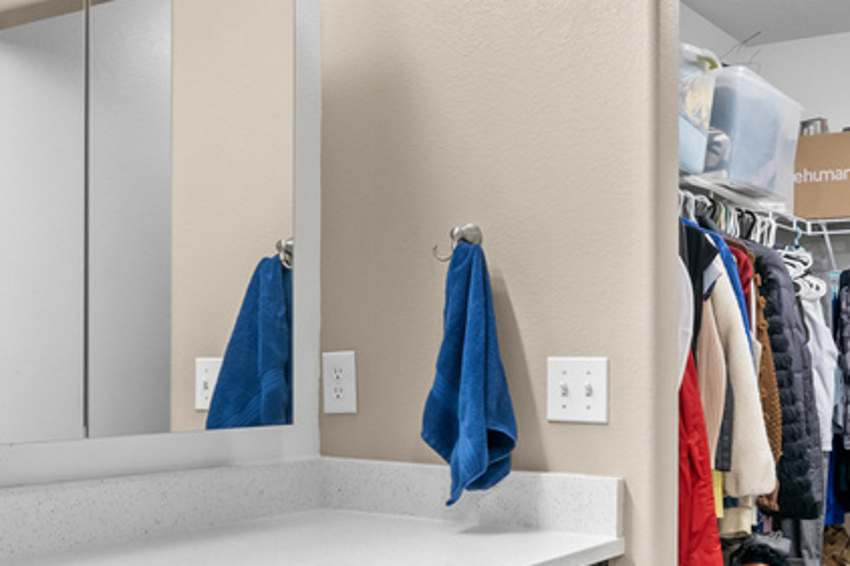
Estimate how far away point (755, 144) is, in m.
2.98
